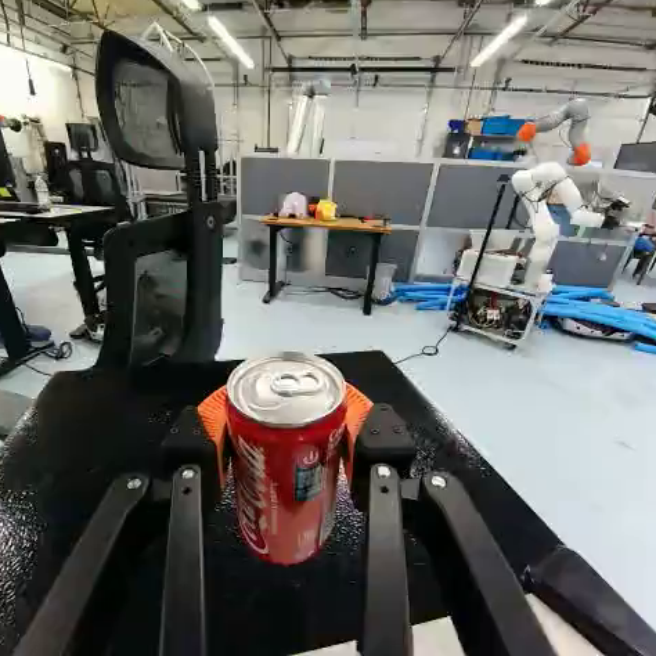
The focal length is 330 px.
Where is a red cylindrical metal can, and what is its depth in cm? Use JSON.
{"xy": [287, 410], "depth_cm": 14.4}
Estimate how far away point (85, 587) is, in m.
0.089
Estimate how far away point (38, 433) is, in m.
0.333
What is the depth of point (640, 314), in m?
2.569
